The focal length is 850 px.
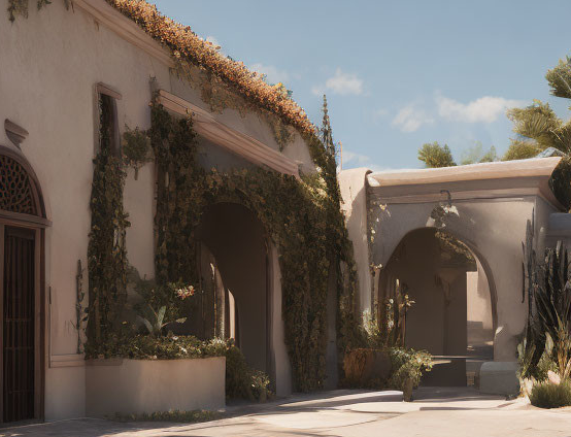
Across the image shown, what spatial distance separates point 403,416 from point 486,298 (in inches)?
751

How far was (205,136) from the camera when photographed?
39.4 feet

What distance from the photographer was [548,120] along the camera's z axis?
26838mm

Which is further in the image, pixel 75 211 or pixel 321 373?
pixel 321 373

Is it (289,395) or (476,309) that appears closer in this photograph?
(289,395)

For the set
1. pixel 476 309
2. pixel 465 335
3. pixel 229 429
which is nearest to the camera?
pixel 229 429

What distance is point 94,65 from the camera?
9816mm

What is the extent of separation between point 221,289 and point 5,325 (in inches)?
290

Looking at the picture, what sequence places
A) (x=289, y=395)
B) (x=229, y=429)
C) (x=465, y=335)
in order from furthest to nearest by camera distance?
(x=465, y=335), (x=289, y=395), (x=229, y=429)

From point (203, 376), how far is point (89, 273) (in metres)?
1.84

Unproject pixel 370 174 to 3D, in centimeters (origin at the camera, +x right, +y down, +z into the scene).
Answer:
(157, -80, 1584)

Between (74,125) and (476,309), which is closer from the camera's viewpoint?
(74,125)

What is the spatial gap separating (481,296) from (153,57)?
2007cm

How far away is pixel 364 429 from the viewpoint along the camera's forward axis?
894 centimetres

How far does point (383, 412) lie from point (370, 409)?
368 mm

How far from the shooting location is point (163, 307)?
32.8 ft

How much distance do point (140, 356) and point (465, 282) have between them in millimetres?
17454

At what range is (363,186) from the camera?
15678 mm

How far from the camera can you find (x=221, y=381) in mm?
10340

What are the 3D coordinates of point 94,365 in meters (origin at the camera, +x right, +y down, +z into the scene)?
(-2.12, 1.63, 9.35)

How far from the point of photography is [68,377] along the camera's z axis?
29.6 feet

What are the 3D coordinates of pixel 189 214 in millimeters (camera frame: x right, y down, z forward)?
(-1288, -45, 11350)

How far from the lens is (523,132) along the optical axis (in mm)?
27093
